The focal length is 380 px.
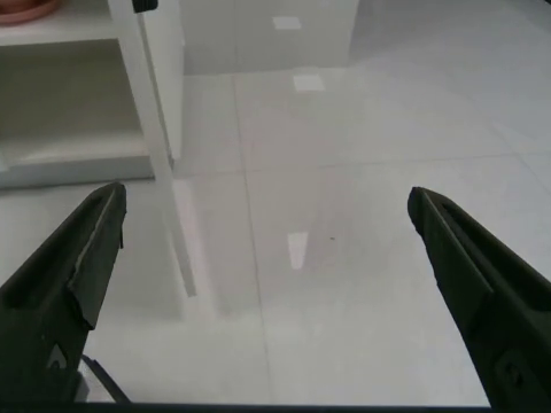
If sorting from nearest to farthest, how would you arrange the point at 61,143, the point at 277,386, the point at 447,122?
the point at 277,386
the point at 61,143
the point at 447,122

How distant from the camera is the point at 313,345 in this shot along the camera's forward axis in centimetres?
69.8

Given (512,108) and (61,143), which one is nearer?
(61,143)

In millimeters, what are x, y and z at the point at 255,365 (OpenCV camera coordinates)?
(-38, 287, 667)

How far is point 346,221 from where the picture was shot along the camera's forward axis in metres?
0.892

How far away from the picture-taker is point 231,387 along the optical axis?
25.20 inches

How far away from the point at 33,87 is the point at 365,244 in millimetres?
954

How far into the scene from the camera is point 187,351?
26.52 inches

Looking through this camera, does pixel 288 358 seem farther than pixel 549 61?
No

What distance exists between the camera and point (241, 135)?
3.500 ft

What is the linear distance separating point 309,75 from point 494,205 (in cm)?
69.2

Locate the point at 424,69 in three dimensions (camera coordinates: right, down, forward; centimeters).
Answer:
(50.9, -47.4, 132.9)

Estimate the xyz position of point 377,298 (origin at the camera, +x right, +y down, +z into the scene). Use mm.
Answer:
(202, 187, 770)

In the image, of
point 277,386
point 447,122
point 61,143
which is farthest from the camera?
point 447,122

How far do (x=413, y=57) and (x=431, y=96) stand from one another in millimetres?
241

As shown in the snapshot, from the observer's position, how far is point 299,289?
77.3 cm

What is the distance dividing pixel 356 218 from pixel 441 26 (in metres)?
1.086

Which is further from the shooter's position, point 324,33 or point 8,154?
point 324,33

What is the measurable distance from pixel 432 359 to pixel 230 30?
3.585 feet

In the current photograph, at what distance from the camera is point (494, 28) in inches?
60.66

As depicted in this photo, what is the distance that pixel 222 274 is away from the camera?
0.783 meters

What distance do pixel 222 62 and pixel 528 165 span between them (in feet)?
3.158

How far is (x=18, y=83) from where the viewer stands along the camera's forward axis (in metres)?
0.956
